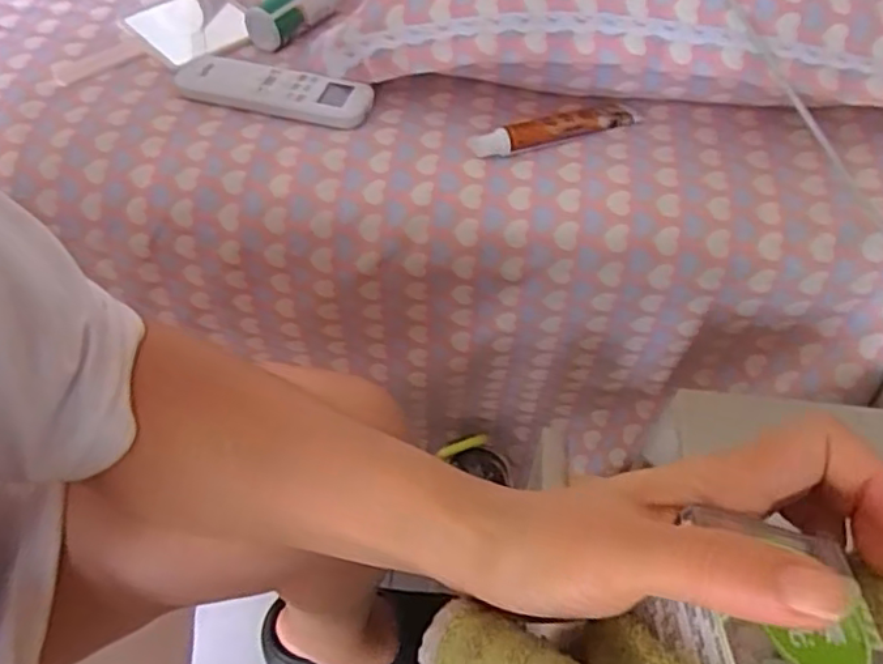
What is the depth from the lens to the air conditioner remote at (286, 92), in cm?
53.0
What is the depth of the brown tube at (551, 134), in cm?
50.1
